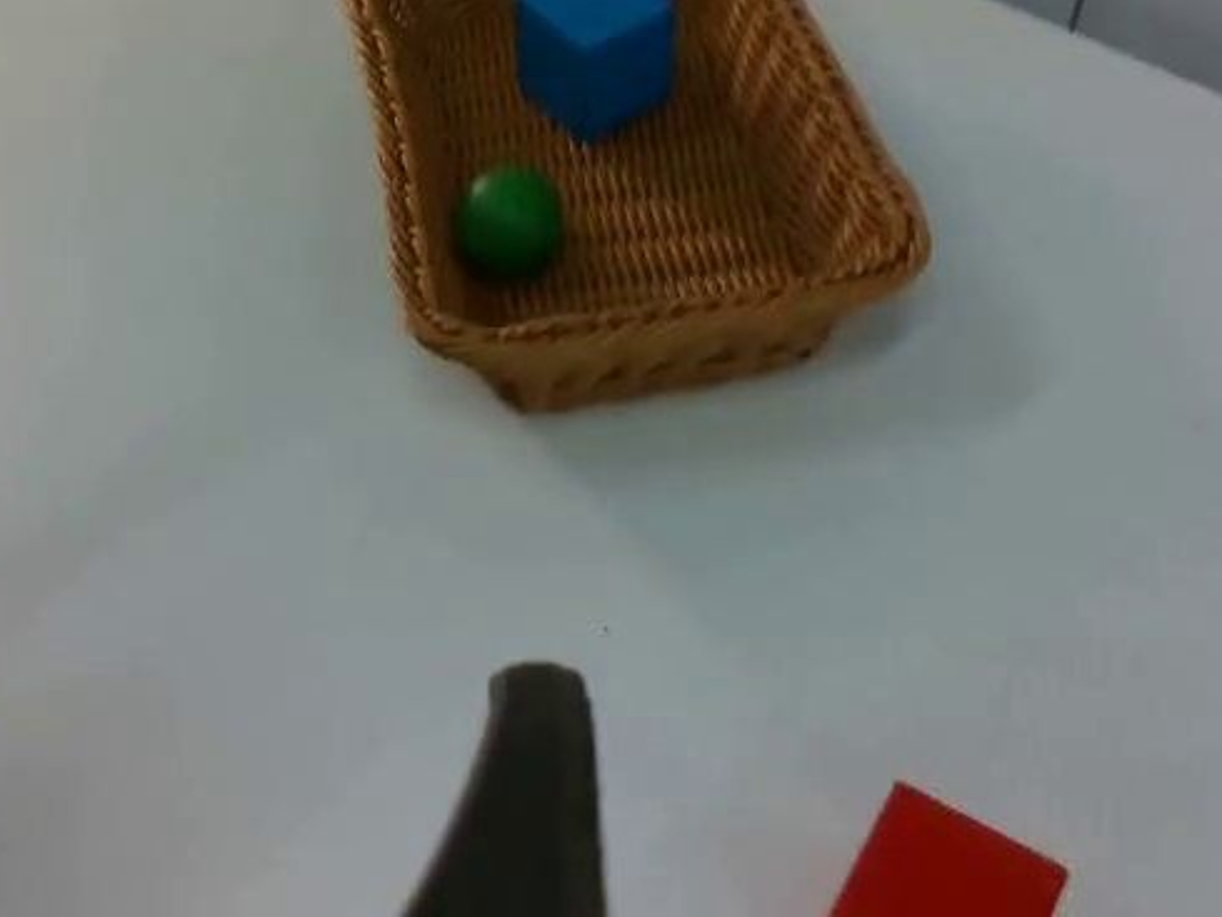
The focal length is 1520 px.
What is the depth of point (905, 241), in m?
0.546
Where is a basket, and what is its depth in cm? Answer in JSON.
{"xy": [648, 356], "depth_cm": 55.7}
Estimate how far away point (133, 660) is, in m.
0.519
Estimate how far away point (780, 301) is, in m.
0.526
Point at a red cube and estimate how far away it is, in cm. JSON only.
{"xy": [950, 860], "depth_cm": 40.9}
